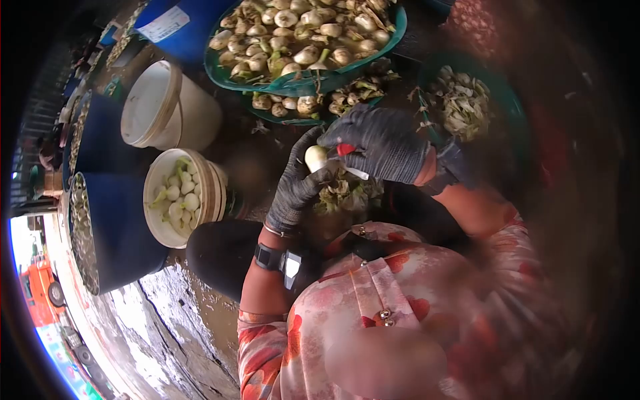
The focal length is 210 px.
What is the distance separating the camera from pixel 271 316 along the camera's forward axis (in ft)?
0.96

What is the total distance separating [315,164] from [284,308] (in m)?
0.23

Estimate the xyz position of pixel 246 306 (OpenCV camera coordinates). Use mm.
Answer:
(-125, 171, 297)

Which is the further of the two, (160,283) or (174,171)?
(160,283)

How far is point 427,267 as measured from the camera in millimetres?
216

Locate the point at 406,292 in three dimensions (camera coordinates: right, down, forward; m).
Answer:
(0.094, 0.097, 0.197)

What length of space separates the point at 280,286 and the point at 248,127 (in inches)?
26.19

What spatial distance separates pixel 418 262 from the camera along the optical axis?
8.93 inches

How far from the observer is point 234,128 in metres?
0.76

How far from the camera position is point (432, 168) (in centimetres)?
23.7

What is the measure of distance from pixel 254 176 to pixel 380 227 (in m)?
0.68

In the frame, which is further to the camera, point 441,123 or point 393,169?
point 441,123

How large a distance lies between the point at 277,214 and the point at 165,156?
1.521 feet

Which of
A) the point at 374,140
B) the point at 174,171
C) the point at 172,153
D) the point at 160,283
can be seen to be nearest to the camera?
the point at 374,140

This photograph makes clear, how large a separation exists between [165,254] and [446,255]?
3.830 ft

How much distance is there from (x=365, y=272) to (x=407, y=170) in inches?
5.45

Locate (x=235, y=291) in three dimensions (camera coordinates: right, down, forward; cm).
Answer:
(-16.3, 16.7, 34.0)

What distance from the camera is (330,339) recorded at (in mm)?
183

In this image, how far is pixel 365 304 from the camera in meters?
0.20

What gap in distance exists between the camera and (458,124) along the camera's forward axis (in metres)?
0.55

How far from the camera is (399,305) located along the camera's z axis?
18.2 cm

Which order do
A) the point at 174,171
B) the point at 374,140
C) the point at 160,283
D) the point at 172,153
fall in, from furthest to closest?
1. the point at 160,283
2. the point at 174,171
3. the point at 172,153
4. the point at 374,140

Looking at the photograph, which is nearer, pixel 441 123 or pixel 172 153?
pixel 172 153
